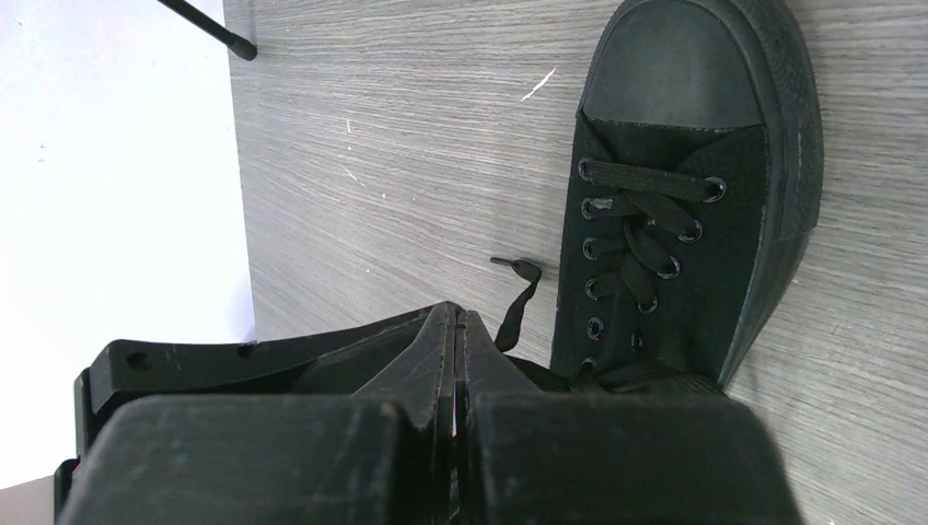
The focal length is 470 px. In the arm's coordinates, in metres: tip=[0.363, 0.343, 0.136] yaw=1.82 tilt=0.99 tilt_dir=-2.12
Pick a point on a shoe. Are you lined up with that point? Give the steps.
Shoe: at (694, 188)
Going straight down, the gripper lands at: (585, 276)
Gap right in the image ≈ 0.040 m
Gap up in the image ≈ 0.039 m
Image right, in the arm's axes = (cos(yaw), sin(yaw)) = (cos(1.82), sin(1.82)) = (-0.247, 0.969)
Image up, in the arm's axes = (-sin(yaw), cos(yaw)) = (-0.969, -0.247)
Move = gap right × image right + gap up × image up = 0.040 × (-0.247, 0.969) + 0.039 × (-0.969, -0.247) = (-0.048, 0.029) m
New position = tip + move = (0.363, 0.343) + (-0.048, 0.029) = (0.315, 0.372) m
Length of the move = √((-0.048)² + 0.029²) = 0.056 m
Lined up (within 0.02 m)? 0.056 ≥ 0.02, so no
